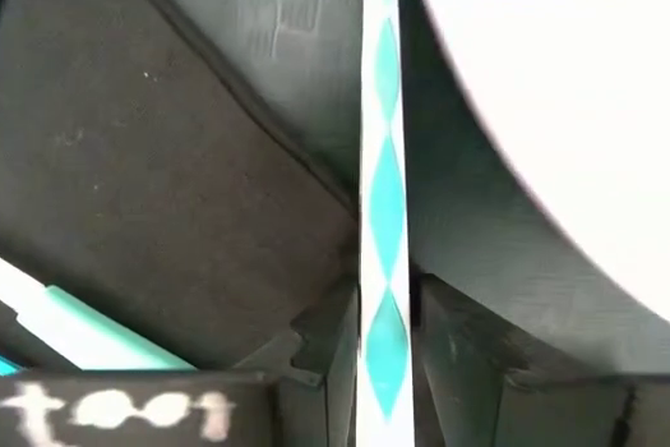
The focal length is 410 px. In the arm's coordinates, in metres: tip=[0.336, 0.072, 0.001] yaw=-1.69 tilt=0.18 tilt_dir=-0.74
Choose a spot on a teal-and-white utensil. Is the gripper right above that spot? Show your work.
Teal-and-white utensil: pixel (95, 332)
Spot straight below the gripper: (392, 294)
Gap right in the image ≈ -0.079 m
Gap up in the image ≈ -0.010 m
Image right, in the arm's axes = (cos(yaw), sin(yaw)) = (cos(-1.69), sin(-1.69)) = (-0.119, -0.993)
Image up, in the arm's axes = (-sin(yaw), cos(yaw)) = (0.993, -0.119)
Move = gap right × image right + gap up × image up = -0.079 × (-0.119, -0.993) + (-0.010) × (0.993, -0.119) = (-0.001, 0.080) m
Goal = tip + move = (0.336, 0.072) + (-0.001, 0.080) = (0.335, 0.152) m
Distance to move = √((-0.001)² + 0.080²) = 0.080 m
Lined up (within 0.02 m)? 0.080 ≥ 0.02, so no
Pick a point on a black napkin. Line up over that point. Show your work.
Black napkin: pixel (134, 206)
Spot straight below the gripper: (392, 294)
Gap right in the image ≈ -0.066 m
Gap up in the image ≈ 0.023 m
Image right, in the arm's axes = (cos(yaw), sin(yaw)) = (cos(-1.69), sin(-1.69)) = (-0.119, -0.993)
Image up, in the arm's axes = (-sin(yaw), cos(yaw)) = (0.993, -0.119)
Move = gap right × image right + gap up × image up = -0.066 × (-0.119, -0.993) + 0.023 × (0.993, -0.119) = (0.031, 0.063) m
Goal = tip + move = (0.336, 0.072) + (0.031, 0.063) = (0.367, 0.135) m
Distance to move = √(0.031² + 0.063²) = 0.070 m
Already lined up (within 0.02 m)? 0.070 ≥ 0.02, so no
